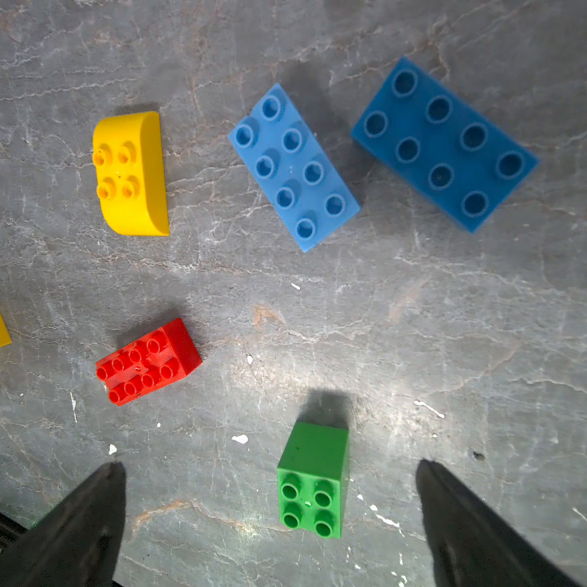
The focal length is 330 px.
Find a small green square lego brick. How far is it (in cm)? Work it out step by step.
Pixel: (313, 463)
Opposite edges: (277, 476), (347, 483)
Span in the image = √((347 − 277)² + (483 − 476)²) = 70 px
Actual span ≈ 3.4 cm
Depth = focal length × actual span / span in the image = 330 × 3.4 / 70 = 16.0 cm
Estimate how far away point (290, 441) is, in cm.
18.1
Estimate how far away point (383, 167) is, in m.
0.153
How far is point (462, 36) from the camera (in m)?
0.134
